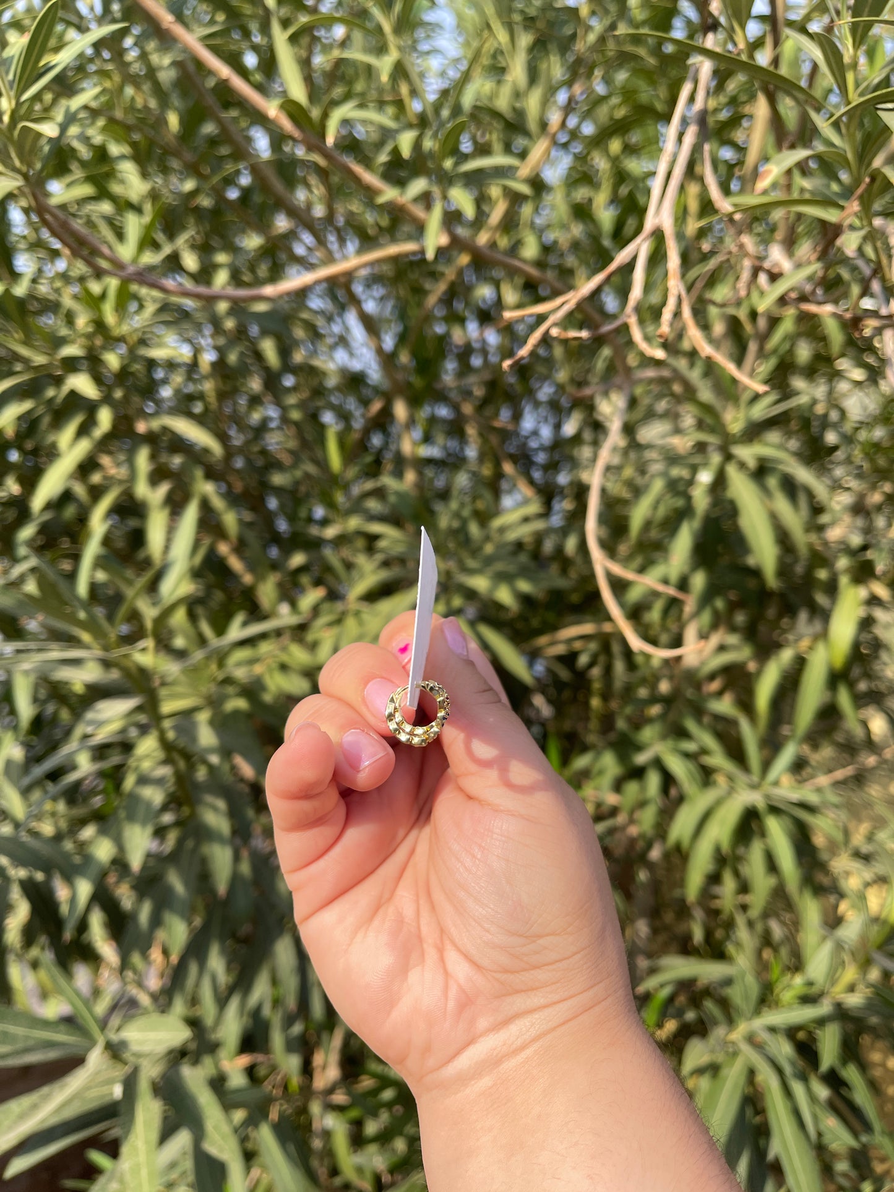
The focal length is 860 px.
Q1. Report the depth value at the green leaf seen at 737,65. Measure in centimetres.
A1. 43.5 centimetres or so.

